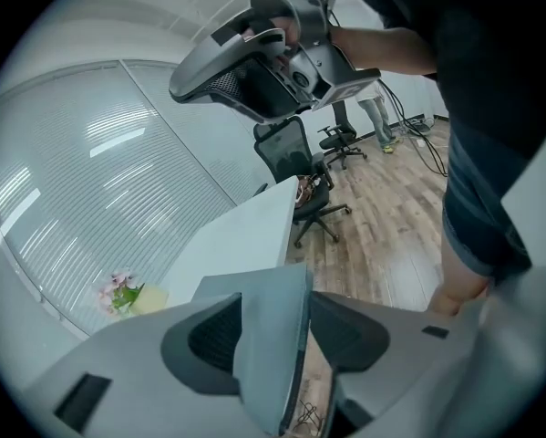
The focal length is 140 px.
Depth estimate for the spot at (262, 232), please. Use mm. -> Around 279 mm.
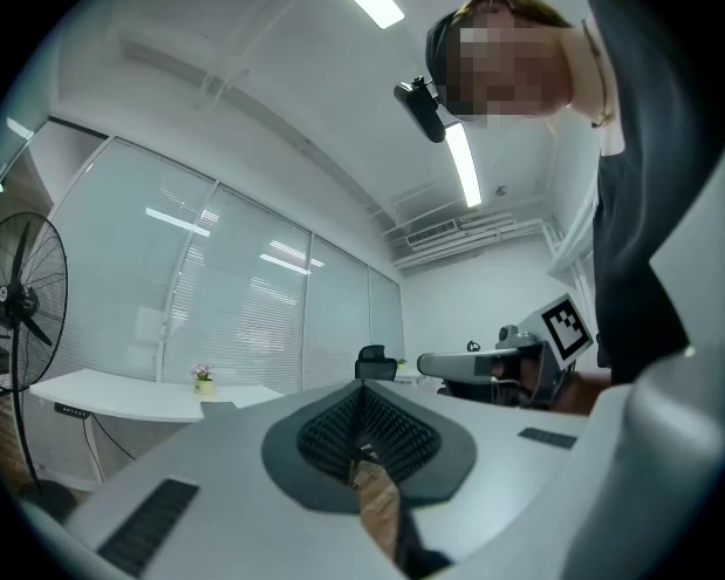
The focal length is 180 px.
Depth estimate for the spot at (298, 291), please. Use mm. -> Around 1631 mm.
